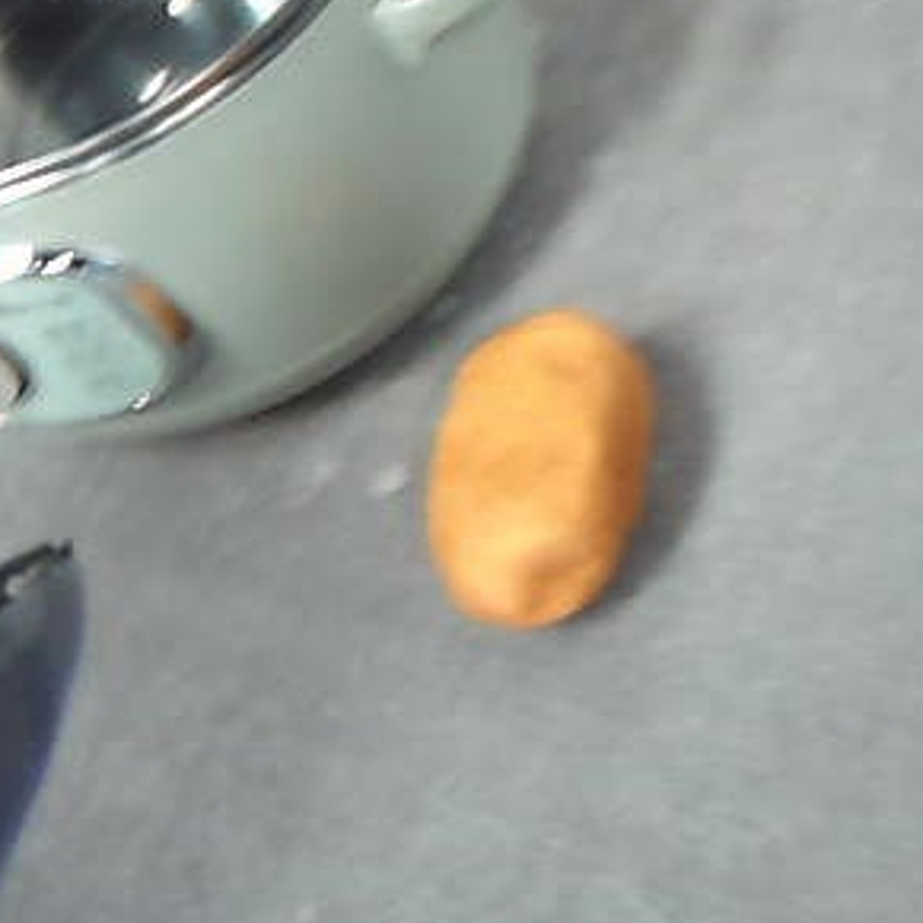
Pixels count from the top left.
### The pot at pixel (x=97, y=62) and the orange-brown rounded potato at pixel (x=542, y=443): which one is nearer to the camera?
orange-brown rounded potato

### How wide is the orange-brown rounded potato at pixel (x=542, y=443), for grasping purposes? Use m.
0.06

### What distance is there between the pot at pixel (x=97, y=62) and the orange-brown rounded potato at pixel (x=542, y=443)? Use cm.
26

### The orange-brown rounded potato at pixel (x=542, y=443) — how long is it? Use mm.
86

